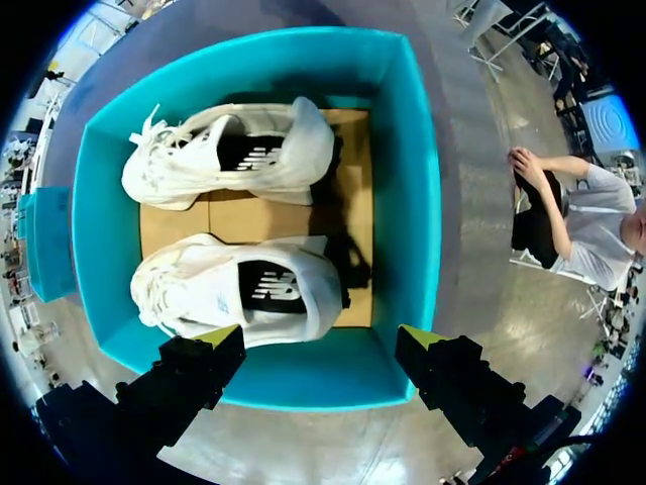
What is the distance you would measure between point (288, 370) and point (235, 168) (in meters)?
0.206

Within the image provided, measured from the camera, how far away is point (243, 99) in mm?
188

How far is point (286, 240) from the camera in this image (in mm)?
242

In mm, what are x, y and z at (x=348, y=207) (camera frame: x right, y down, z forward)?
(32, -46, 245)

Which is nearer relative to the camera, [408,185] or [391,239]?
[408,185]

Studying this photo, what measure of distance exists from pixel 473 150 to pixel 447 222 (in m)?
0.131

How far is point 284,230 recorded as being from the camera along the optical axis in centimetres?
25.0

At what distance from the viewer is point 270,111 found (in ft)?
0.502

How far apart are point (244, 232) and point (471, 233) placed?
0.311m

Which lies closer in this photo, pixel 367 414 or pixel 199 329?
pixel 199 329

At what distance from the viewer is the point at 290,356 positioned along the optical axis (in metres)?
0.203

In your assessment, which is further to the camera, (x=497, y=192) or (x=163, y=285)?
(x=497, y=192)

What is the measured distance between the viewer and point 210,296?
0.529ft

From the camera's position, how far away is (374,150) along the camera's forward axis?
0.222 m

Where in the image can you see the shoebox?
(304, 379)

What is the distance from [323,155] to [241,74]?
12.0cm

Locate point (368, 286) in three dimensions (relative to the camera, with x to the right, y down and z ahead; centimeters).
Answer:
(5.8, 4.8, 25.6)

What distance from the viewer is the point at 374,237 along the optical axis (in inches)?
9.61
